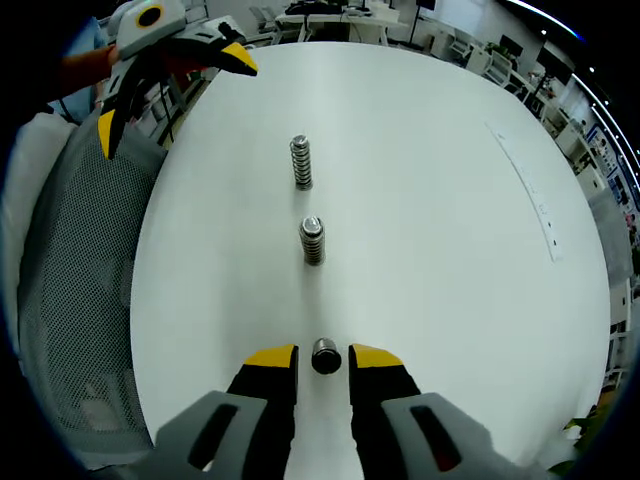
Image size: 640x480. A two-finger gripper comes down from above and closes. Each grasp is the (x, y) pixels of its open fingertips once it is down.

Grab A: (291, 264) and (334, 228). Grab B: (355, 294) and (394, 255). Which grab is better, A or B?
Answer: A

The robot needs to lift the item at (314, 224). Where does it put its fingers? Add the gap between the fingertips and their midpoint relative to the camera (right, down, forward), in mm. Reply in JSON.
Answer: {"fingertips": [[287, 248], [339, 243]], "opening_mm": 37, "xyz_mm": [-8, -1, 150]}

